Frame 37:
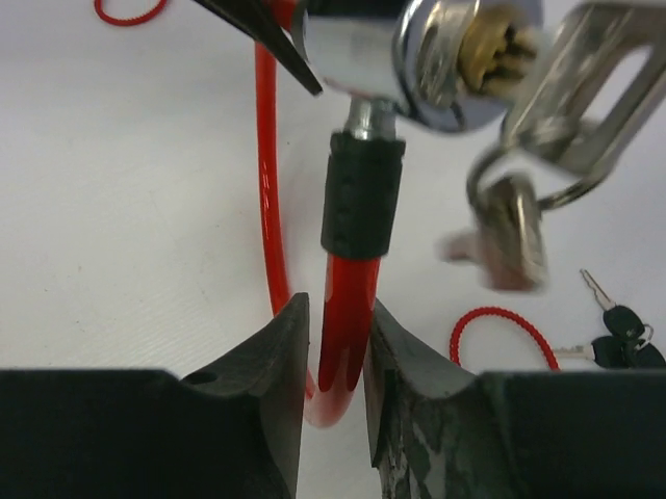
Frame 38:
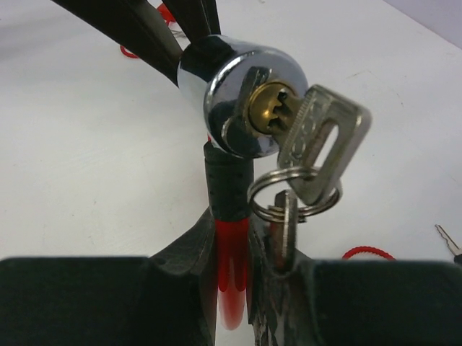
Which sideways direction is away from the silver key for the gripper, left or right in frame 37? left
